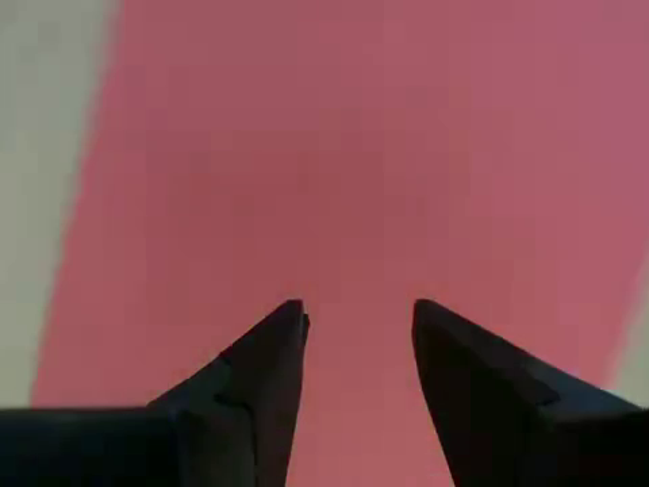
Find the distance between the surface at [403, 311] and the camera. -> About 17.7 cm from the camera.
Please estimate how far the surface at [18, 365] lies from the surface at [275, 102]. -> I get 12.6 cm.
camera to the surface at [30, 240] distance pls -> It's about 14.1 cm away.
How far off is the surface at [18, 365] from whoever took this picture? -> Around 14.7 cm.
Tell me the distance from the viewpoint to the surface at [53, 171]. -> Its depth is about 13.9 cm.
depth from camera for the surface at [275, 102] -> Around 15.2 cm.
